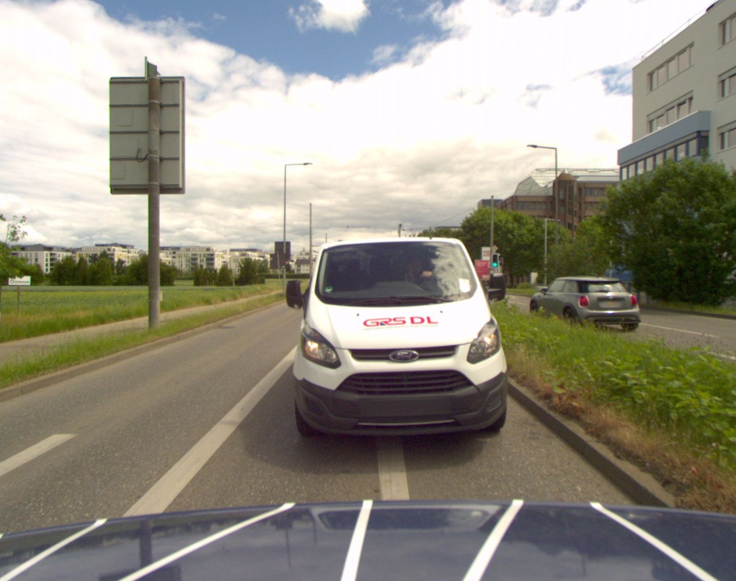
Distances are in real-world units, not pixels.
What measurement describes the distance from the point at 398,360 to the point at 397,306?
0.82 meters

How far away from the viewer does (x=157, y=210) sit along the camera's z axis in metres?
12.8

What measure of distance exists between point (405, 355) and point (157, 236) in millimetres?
11410

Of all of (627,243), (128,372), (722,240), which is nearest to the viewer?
(128,372)

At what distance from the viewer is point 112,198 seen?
13161 millimetres

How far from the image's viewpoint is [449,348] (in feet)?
11.8

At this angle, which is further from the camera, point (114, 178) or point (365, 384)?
point (114, 178)

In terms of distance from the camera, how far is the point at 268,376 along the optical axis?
7.57 metres

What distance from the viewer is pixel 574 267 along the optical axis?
27491 mm

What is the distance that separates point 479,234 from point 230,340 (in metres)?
69.3

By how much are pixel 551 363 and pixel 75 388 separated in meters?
7.18

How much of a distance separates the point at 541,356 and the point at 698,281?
14866mm

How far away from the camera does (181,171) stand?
43.0 feet

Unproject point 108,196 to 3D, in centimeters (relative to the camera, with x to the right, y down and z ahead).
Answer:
(-768, -279, 1305)

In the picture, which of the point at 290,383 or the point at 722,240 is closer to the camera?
the point at 290,383

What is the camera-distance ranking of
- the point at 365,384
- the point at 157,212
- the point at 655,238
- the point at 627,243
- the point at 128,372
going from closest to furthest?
the point at 365,384
the point at 128,372
the point at 157,212
the point at 655,238
the point at 627,243

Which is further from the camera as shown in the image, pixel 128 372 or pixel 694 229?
pixel 694 229

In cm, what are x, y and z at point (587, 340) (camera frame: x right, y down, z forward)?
(360, 83, 732)

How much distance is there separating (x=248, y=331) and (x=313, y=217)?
45903 millimetres

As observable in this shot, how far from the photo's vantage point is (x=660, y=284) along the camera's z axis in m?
18.0

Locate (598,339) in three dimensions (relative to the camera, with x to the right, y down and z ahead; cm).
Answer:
(406, 86, 787)

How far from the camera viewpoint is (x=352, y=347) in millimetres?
3585

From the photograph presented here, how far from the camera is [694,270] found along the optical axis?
16733 millimetres
